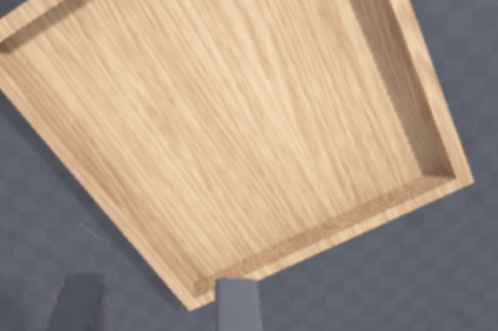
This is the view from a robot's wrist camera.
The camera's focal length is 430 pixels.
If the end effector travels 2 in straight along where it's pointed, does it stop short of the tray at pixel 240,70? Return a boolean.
true
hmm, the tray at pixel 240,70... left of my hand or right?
right
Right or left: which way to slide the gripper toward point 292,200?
right
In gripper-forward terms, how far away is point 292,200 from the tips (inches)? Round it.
5 in
